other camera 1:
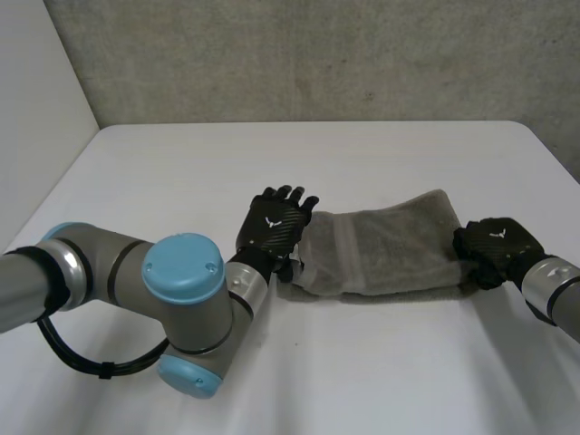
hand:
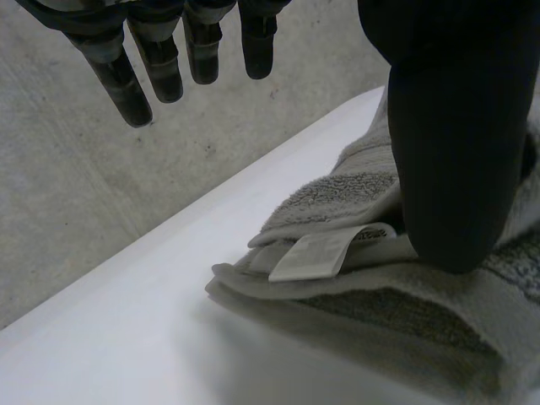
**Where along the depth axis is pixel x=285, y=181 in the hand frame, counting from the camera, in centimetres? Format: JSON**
{"estimate_cm": 44.8}

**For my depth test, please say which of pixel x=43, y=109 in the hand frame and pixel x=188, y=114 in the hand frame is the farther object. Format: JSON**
{"estimate": "pixel x=188, y=114 in the hand frame"}

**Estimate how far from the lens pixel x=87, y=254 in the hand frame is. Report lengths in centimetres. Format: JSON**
{"estimate_cm": 55.9}

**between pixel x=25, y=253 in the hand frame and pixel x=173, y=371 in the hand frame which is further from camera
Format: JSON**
{"estimate": "pixel x=25, y=253 in the hand frame"}

